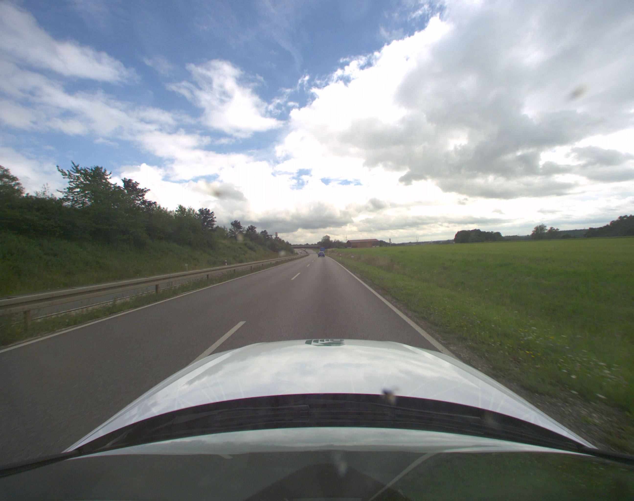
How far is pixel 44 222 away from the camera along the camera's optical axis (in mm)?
20767

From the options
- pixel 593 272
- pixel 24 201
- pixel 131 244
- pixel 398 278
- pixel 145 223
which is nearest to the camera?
pixel 593 272

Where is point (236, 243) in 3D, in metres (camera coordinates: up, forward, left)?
(1.84, 75.34, 27.10)

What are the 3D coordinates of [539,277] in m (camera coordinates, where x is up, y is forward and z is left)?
(-0.97, 8.15, -7.50)

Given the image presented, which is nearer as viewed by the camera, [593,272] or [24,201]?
[593,272]

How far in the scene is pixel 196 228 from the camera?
46.7 meters

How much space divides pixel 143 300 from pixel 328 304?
678 centimetres

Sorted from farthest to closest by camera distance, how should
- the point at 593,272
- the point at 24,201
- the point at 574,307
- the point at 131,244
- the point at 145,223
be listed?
the point at 145,223 > the point at 131,244 > the point at 24,201 > the point at 593,272 > the point at 574,307

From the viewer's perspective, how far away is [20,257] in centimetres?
1755

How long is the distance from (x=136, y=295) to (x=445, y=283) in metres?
12.9

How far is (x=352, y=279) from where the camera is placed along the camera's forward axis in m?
12.3

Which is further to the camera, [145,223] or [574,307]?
[145,223]

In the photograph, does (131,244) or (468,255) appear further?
(131,244)

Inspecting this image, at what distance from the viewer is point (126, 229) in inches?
1182

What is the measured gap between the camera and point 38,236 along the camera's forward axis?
839 inches

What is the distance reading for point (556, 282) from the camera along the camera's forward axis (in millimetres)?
7311

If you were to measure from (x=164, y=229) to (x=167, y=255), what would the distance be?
5.32 meters

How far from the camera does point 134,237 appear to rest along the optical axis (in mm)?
30511

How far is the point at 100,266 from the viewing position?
73.3ft

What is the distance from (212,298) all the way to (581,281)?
36.8 ft

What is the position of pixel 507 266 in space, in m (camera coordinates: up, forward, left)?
(-0.75, 10.34, -8.10)

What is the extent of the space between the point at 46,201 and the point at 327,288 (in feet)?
97.2

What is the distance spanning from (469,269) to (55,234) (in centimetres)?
3385
